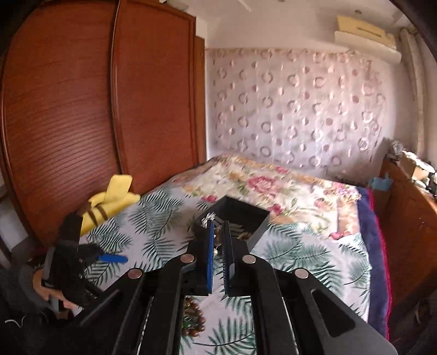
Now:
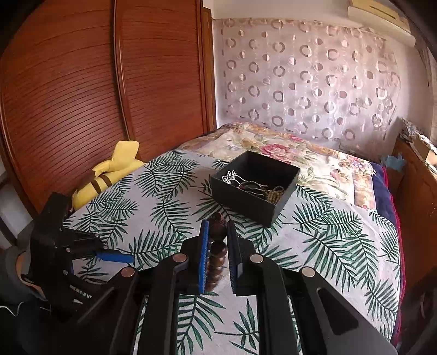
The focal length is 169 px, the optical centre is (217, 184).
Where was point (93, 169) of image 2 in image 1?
[90, 200]
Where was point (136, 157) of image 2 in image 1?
[129, 190]
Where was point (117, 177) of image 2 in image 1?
[112, 210]
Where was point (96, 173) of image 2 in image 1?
[92, 204]
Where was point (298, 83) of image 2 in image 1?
[285, 113]
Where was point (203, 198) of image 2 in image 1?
[187, 237]
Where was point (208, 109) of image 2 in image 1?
[198, 142]
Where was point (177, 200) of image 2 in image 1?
[165, 237]
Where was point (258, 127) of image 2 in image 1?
[246, 159]
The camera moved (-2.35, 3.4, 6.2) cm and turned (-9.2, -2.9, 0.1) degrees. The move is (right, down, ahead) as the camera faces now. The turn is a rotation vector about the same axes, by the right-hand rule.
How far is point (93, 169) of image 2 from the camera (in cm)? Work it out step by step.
Match in image 1: (90, 200)
Lens distortion: too large to triangulate
Depth by eye ~ 51.7 cm
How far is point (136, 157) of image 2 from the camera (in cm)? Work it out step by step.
Match in image 1: (129, 190)
Lens distortion: too large to triangulate
Depth by eye ~ 94.3 cm
